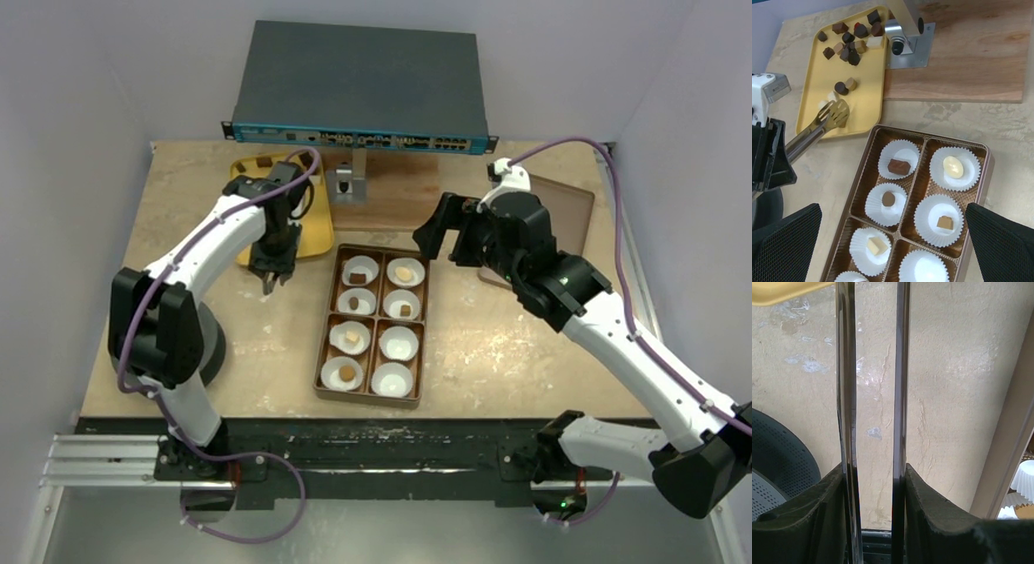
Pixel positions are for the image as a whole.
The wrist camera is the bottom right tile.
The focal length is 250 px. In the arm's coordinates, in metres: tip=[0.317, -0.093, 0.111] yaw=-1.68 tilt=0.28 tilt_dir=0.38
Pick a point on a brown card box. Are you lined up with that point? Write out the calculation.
Brown card box: pixel (1027, 404)
Going straight down, the gripper lands at: (896, 389)
Offset right in the picture ≈ 0.098 m
Offset up in the picture ≈ 0.017 m (measured parallel to the ground, though from here the point appears below the landing spot)
Picture right, in the arm's axes = (cos(yaw), sin(yaw)) = (cos(-1.68), sin(-1.68)) = (-0.109, -0.994)
Picture up, in the arm's axes = (-sin(yaw), cos(yaw)) = (0.994, -0.109)
Move = offset right × picture right + offset up × picture up = 0.098 × (-0.109, -0.994) + 0.017 × (0.994, -0.109) = (0.006, -0.099) m
New position = tip + move = (0.317, -0.093) + (0.006, -0.099) = (0.323, -0.192) m
Length of the move = √(0.006² + (-0.099)²) = 0.099 m
Lined up (within 0.02 m)? 0.099 ≥ 0.02, so no
